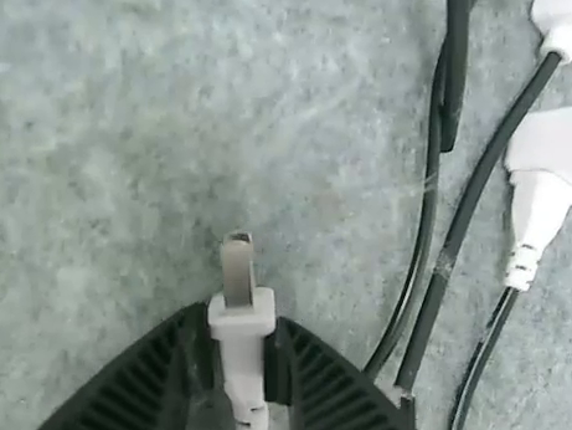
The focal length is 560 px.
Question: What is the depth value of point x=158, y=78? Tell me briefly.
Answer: About 119 millimetres from the camera.

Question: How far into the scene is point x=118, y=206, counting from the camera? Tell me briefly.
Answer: Roughly 116 millimetres from the viewpoint.

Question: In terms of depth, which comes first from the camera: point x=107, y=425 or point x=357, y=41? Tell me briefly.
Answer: Point x=107, y=425 is in front.

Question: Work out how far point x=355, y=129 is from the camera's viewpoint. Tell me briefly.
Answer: Around 152 millimetres.

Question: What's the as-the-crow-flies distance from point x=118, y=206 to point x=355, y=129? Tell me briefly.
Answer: About 68 millimetres apart.

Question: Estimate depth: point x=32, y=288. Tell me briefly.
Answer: Roughly 108 millimetres from the viewpoint.

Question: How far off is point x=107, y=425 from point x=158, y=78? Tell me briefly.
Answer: Around 69 millimetres, point to point.

